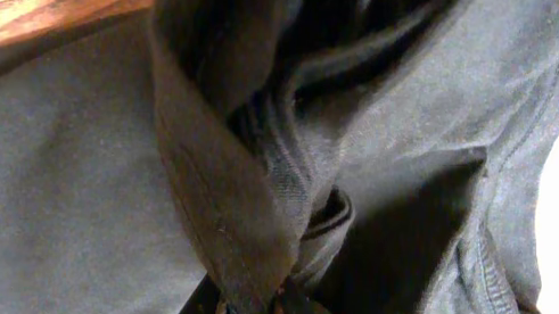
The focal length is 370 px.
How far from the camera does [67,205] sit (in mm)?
143

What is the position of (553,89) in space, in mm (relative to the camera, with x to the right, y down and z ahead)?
(121, -30, 172)

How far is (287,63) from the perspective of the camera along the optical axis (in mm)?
136

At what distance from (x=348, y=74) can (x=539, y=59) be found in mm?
84

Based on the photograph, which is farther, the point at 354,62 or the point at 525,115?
the point at 525,115

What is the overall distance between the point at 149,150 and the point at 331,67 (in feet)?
0.255

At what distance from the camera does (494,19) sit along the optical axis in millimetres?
149

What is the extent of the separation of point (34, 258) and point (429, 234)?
0.587 feet

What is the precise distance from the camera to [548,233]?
0.754 ft

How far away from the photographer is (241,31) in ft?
0.428

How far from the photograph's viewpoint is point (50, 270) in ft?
0.491

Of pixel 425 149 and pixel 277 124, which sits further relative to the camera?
pixel 425 149

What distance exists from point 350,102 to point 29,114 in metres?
0.120

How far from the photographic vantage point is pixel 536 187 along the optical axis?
0.206m

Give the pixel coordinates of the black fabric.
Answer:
[228, 209]

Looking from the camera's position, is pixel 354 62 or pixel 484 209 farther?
pixel 484 209

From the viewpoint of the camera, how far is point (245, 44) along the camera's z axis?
0.131 meters

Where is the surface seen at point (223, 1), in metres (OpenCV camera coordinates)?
(-0.020, -0.054, 0.128)
